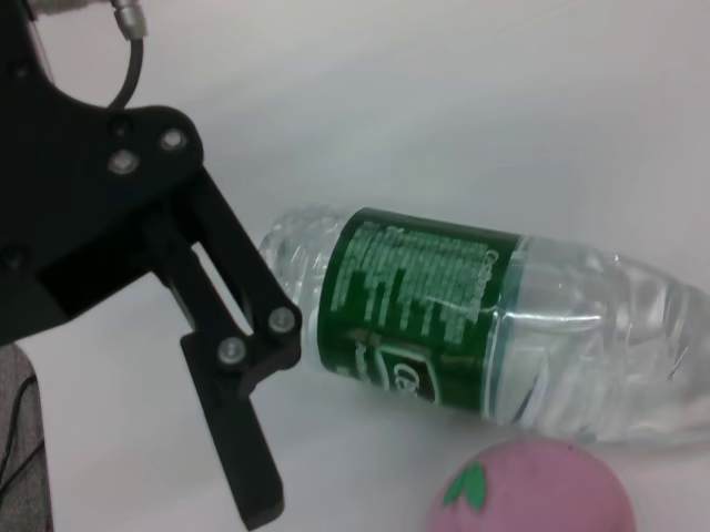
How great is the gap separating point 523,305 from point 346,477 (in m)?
0.089

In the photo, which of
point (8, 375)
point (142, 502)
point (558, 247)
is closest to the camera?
point (558, 247)

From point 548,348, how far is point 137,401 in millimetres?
163

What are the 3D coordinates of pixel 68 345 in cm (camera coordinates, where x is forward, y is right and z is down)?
(28.6, -12.4, 3.3)

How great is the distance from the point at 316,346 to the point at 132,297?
0.114m

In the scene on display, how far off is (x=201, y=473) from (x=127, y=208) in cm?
14.8

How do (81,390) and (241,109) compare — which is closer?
(81,390)

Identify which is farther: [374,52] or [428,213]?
[374,52]

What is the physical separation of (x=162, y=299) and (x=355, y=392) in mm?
98

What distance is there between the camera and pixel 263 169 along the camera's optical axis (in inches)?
12.12

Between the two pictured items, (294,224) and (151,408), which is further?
(151,408)

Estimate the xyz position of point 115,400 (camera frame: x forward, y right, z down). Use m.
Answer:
(0.267, -0.097, 0.053)

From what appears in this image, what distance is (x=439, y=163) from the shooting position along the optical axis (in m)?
0.285

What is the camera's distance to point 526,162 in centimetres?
27.4

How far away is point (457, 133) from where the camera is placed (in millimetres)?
290

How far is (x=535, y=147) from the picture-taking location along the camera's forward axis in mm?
276

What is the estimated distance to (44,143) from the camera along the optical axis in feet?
0.400

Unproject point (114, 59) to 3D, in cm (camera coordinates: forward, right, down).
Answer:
(37.3, -13.6, -11.5)

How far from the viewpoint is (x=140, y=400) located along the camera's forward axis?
0.265m

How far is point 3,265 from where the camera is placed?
0.115 metres

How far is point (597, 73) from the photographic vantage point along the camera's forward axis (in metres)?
0.288

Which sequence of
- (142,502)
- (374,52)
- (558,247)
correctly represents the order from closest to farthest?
(558,247) → (142,502) → (374,52)

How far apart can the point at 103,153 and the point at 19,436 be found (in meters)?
1.182
